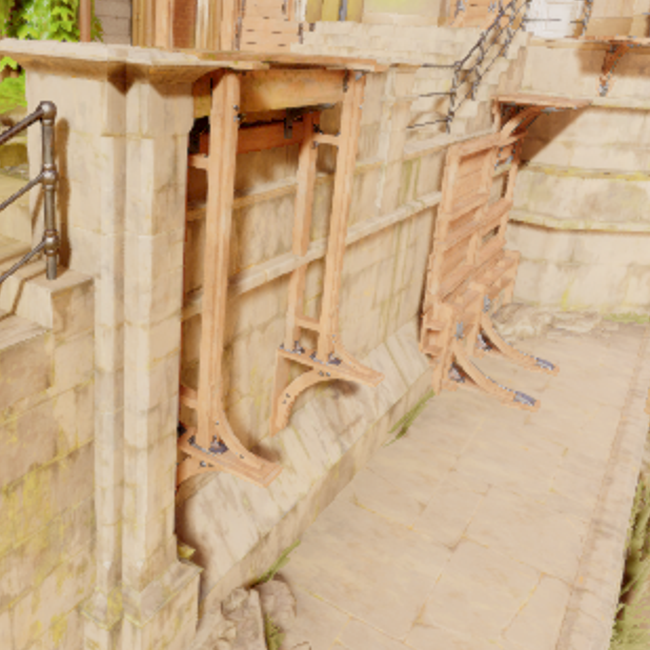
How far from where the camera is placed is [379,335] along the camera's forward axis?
8817 millimetres

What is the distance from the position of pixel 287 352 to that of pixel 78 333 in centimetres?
275

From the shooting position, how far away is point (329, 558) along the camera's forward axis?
678 cm

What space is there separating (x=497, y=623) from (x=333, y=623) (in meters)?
1.45

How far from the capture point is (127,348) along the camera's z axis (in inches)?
158

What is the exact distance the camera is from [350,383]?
26.5ft

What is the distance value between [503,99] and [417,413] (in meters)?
5.09

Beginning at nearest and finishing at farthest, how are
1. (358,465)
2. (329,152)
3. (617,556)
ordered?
(329,152) < (617,556) < (358,465)

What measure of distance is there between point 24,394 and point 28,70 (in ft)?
5.95

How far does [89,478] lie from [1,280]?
1515mm

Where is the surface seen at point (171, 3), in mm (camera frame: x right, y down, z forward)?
(-2667, -5565, 10891)

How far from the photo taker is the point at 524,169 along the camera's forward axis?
12.6m

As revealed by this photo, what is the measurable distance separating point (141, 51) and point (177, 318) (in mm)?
1625

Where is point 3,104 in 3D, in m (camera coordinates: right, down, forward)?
(-4.11, -2.82, 7.95)

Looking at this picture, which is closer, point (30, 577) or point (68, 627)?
point (30, 577)

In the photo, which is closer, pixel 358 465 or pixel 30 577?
pixel 30 577

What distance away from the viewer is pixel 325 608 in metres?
6.21

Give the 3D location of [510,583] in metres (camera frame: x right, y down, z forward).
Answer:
(1.69, 2.38, 6.82)

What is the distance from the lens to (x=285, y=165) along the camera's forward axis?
5646mm

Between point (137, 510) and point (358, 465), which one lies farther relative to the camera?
point (358, 465)

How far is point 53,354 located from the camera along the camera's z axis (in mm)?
3672

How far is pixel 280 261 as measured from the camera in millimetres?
5750

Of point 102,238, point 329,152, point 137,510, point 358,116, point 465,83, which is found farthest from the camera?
point 465,83
